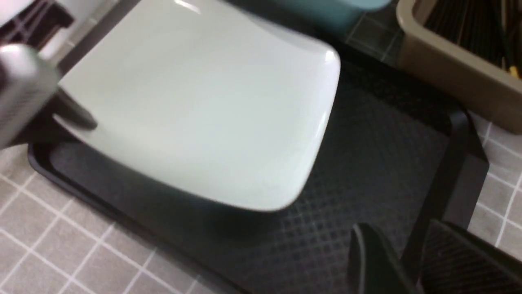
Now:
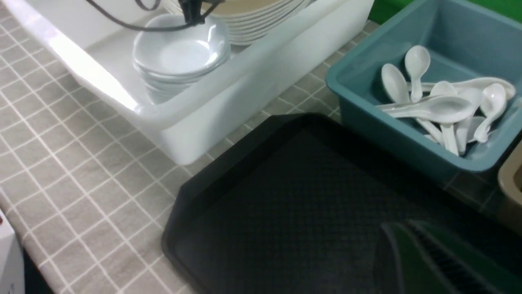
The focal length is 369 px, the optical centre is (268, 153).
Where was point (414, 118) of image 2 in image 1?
out of view
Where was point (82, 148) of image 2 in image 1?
out of view
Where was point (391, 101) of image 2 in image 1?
out of view
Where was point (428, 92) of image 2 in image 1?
out of view
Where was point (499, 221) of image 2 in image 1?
[401, 65]
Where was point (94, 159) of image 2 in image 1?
out of view
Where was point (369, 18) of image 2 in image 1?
out of view
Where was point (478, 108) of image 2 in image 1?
out of view
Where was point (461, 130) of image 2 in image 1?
out of view
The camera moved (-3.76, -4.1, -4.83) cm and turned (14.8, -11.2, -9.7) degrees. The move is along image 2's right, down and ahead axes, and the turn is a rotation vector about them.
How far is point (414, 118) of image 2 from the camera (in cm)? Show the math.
Same point in image 1: out of view, so can't triangulate
Depth by eye ≈ 55.6 cm
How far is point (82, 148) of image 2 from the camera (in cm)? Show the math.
Same point in image 1: out of view, so can't triangulate
Depth by eye ≈ 53.9 cm
